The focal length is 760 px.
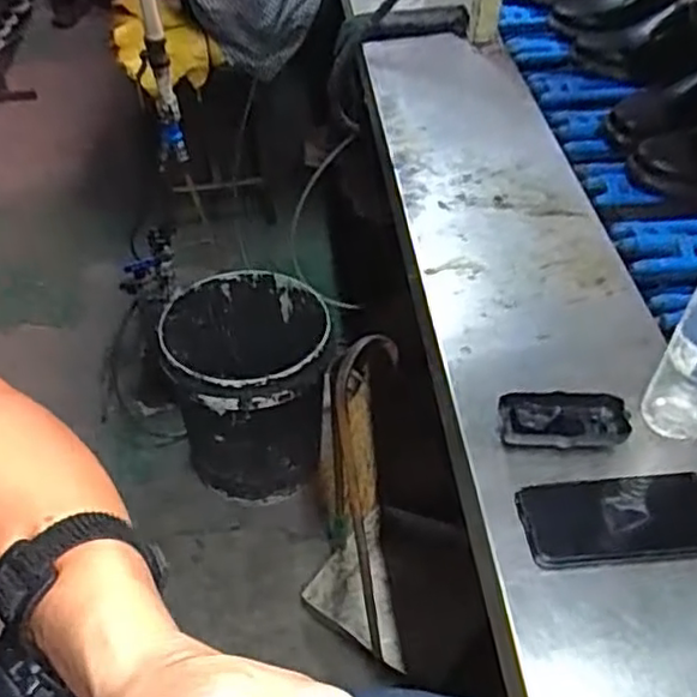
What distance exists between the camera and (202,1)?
192.1 cm

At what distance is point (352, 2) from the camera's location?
1754mm

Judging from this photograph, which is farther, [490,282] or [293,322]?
[293,322]

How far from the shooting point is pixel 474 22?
1371 mm

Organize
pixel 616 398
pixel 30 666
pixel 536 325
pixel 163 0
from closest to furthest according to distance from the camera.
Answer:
pixel 30 666
pixel 616 398
pixel 536 325
pixel 163 0

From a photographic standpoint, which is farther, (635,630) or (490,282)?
(490,282)

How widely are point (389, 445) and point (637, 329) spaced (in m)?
0.726

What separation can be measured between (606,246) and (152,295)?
104.5cm

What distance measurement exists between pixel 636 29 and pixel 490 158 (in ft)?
1.542

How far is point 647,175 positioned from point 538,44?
18.24 inches

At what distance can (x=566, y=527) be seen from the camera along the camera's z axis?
631 millimetres

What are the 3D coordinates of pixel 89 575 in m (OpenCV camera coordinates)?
(-0.102, 0.089, 0.280)

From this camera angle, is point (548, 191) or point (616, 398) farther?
point (548, 191)

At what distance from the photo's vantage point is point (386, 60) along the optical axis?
133.4cm

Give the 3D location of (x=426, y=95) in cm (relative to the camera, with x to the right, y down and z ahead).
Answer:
(11.3, -37.9, 124.1)

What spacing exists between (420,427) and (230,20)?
110.6 centimetres

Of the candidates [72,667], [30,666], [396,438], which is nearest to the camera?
[72,667]

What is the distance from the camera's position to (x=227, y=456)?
1.418 meters

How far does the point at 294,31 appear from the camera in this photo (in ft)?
6.212

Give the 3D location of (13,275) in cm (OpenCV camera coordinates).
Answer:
(-91.1, -19.3, 202.3)

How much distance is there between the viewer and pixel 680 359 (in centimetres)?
67.7

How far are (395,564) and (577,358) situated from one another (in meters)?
0.747

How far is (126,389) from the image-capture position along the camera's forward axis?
1750mm
